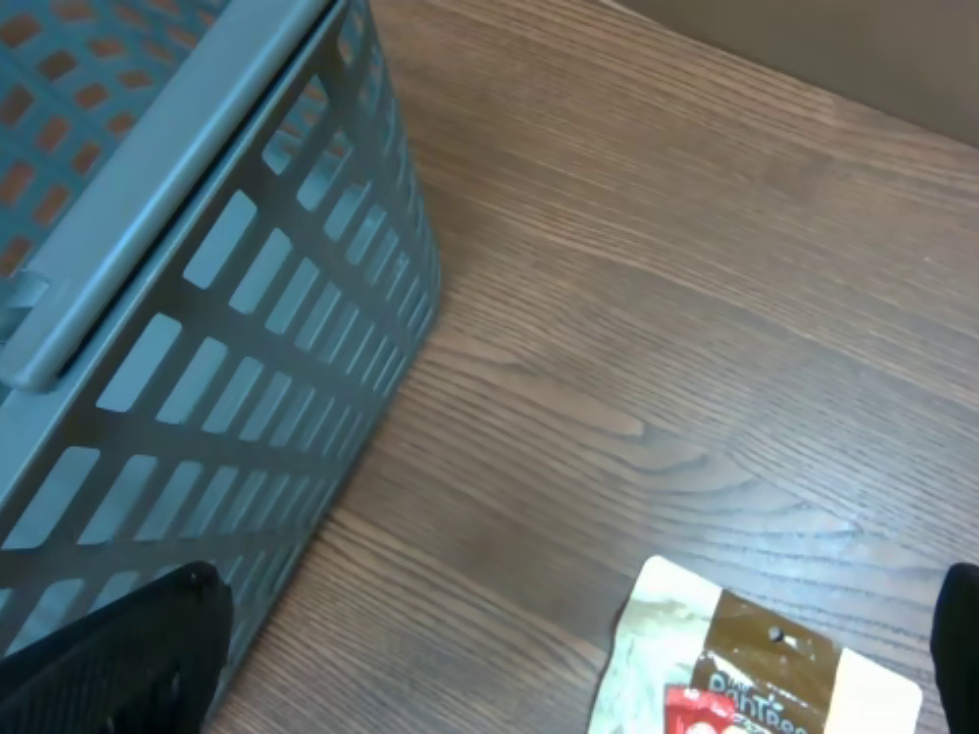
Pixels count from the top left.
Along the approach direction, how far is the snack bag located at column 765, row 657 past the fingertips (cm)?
17.5cm

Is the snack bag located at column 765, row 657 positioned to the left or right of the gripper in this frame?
right

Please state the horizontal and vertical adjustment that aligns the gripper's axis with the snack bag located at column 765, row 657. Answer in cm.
right: 10.2cm and down: 21.7cm

